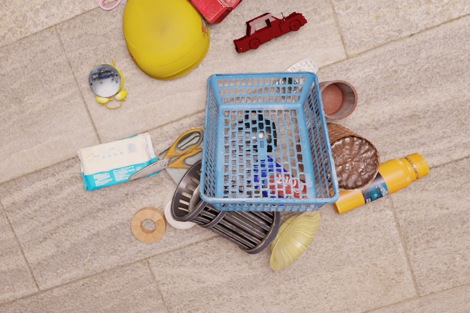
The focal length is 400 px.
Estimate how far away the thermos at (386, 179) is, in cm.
100.7
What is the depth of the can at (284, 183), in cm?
94.4
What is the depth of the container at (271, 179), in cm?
101.5
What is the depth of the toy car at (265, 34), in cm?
96.0
